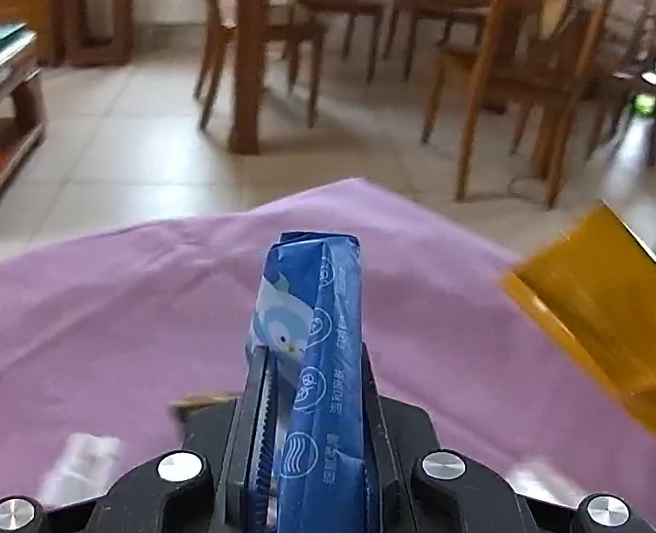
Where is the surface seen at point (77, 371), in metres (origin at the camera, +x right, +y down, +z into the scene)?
(-0.119, 0.052, 0.235)

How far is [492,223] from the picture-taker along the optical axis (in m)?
1.717

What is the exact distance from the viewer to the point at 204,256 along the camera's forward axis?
31.3cm

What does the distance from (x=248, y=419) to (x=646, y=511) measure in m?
0.217

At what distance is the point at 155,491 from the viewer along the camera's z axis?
0.230 ft

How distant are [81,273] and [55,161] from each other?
5.755ft

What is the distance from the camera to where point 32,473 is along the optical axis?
187 millimetres

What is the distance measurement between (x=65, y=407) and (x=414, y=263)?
215mm

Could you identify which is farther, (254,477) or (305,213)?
(305,213)

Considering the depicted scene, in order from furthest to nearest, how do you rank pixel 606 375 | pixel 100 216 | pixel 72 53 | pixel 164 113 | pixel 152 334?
pixel 72 53 → pixel 164 113 → pixel 100 216 → pixel 152 334 → pixel 606 375

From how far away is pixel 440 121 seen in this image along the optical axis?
2.361 metres

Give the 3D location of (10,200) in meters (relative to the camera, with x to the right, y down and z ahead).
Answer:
(-1.049, -0.210, 1.548)

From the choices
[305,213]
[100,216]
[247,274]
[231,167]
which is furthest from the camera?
[231,167]

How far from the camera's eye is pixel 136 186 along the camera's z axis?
1.690 metres

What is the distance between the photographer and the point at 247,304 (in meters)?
0.288

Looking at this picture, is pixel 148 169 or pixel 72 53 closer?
pixel 148 169

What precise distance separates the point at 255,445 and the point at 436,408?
0.178 meters

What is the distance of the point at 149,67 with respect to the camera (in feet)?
8.567

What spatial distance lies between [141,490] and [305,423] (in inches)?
1.10

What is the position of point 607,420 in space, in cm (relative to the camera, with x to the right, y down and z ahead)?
(14.6, 8.1, 24.4)

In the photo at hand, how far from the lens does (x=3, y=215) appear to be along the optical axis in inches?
58.37

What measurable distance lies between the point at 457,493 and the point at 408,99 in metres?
2.653

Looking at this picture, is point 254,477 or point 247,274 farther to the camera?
point 247,274
